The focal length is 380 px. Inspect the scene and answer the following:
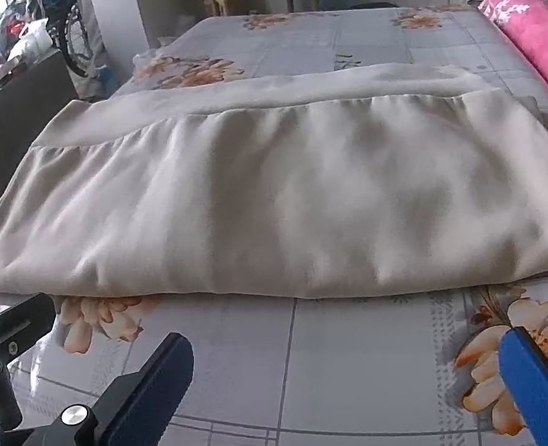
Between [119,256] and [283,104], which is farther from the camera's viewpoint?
[283,104]

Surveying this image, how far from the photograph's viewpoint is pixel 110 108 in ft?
1.238

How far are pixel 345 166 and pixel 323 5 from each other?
1.938 m

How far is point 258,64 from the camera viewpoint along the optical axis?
1.590 feet

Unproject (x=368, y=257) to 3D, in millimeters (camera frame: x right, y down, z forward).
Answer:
(52, 19, 206)

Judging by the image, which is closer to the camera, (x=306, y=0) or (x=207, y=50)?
(x=207, y=50)

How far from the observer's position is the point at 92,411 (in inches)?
2.87

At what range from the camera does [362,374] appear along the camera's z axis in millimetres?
182

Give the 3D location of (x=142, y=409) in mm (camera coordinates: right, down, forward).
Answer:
(-35, 45, 83)

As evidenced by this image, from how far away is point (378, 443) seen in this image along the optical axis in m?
0.154

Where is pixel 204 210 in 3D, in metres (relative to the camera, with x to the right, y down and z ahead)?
(-0.042, -0.007, 0.227)

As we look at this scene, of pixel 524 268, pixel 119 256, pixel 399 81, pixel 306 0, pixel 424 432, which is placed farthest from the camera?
pixel 306 0

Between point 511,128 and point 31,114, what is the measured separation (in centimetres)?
160.2

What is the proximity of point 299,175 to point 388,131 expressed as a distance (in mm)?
74

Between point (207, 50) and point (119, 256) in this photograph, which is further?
point (207, 50)

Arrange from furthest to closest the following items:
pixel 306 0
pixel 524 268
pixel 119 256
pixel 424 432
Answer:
pixel 306 0, pixel 119 256, pixel 524 268, pixel 424 432

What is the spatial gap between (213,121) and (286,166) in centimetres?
7.3

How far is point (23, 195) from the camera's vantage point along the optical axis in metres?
0.316

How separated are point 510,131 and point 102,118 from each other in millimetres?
388

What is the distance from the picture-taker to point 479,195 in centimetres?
21.2

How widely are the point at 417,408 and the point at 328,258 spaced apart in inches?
3.72

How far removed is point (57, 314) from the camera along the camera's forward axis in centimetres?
24.7

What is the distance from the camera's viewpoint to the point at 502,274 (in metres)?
0.189
